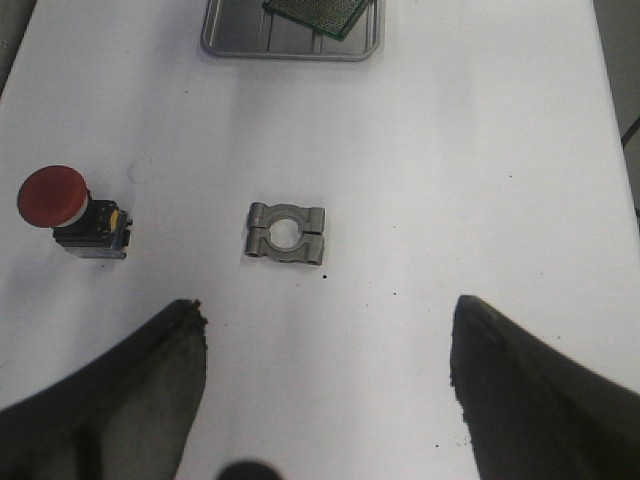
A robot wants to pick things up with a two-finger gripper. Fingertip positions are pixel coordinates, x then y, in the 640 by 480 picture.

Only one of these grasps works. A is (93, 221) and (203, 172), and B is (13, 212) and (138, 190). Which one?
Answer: B

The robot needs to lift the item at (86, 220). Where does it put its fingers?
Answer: [[52, 262], [99, 170]]

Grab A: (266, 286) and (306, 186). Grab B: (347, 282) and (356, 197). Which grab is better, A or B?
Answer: A

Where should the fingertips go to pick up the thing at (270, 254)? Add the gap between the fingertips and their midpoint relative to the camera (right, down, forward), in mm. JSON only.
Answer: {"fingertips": [[281, 279], [290, 194]], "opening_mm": 64, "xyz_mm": [-24, 12, 345]}

